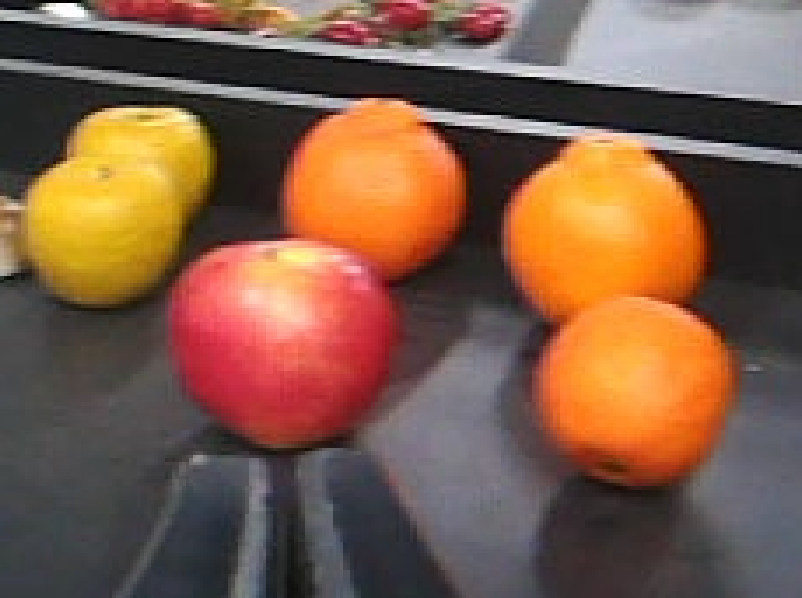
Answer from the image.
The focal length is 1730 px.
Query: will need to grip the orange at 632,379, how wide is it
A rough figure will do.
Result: 8 centimeters.
